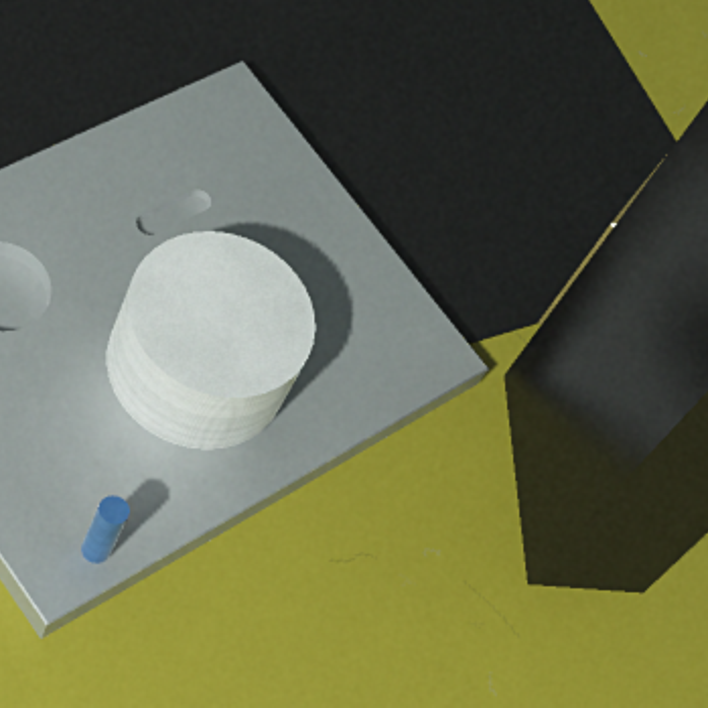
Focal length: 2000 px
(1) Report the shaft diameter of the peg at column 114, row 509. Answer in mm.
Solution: Roughly 8 millimetres
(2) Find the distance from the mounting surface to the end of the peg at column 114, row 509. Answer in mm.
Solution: Roughly 24 millimetres
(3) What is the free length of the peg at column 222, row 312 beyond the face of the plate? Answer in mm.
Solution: Roughly 30 millimetres
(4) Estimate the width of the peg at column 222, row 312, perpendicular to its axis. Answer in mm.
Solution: Roughly 51 millimetres
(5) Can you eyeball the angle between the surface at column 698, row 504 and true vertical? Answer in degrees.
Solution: Roughly 0 deg
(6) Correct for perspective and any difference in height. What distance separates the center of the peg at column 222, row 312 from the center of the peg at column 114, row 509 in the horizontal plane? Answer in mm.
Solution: Roughly 64 millimetres
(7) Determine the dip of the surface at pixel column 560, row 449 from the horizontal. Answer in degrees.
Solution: Roughly 90 deg
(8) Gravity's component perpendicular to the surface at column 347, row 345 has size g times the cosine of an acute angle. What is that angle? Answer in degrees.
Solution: Roughly 0 deg
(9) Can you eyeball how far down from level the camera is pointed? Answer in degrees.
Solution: Roughly 55 deg
